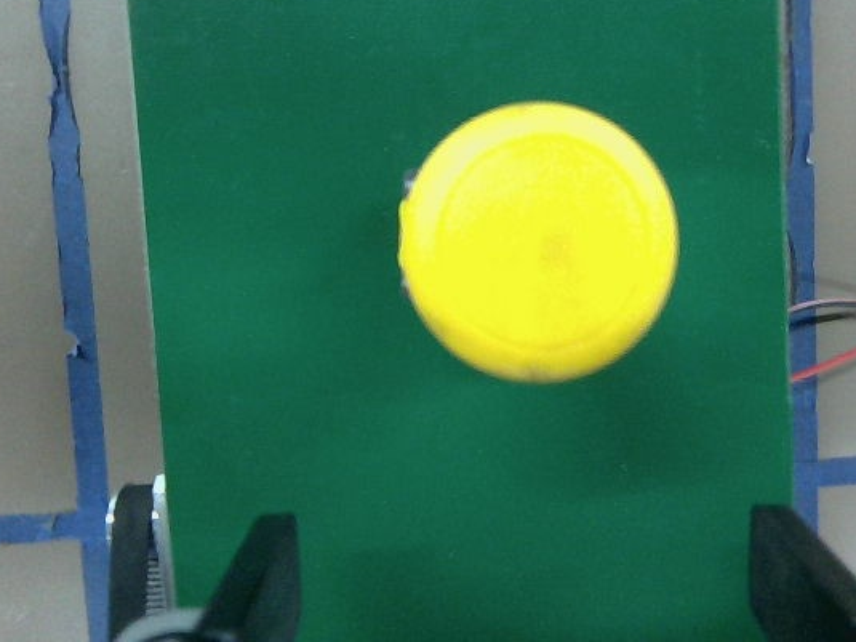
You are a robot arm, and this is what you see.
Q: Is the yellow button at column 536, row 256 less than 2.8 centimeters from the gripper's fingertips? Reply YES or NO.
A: NO
